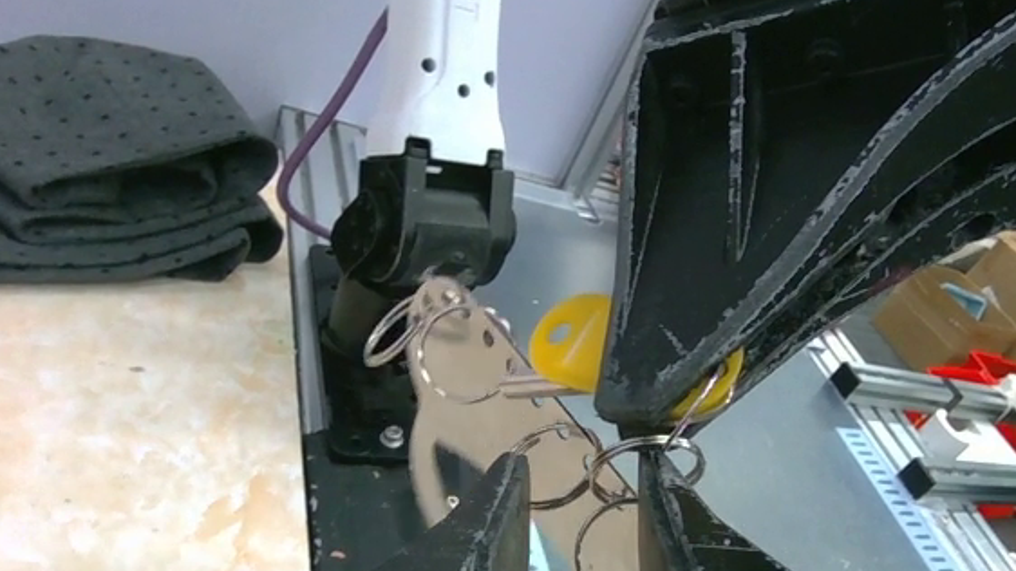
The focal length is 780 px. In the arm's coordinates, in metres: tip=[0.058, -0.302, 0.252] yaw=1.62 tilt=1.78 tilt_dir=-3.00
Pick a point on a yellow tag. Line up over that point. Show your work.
Yellow tag: pixel (572, 338)
Where the gripper would land: (583, 475)
Error right in the picture: about -0.009 m
Error up in the picture: about 0.024 m
Picture right, in the arm's axes = (cos(yaw), sin(yaw)) = (cos(1.62), sin(1.62)) = (-0.049, 0.999)
Picture up, in the arm's axes = (-sin(yaw), cos(yaw)) = (-0.999, -0.049)
Move = error right * picture right + error up * picture up = -0.009 * (-0.049, 0.999) + 0.024 * (-0.999, -0.049) = (-0.024, -0.010) m
New position = tip + move = (0.058, -0.302) + (-0.024, -0.010) = (0.034, -0.312) m
Length of the move = sqrt((-0.024)^2 + (-0.010)^2) = 0.026 m
Lined up already (within 0.02 m)? 0.026 >= 0.02, so no
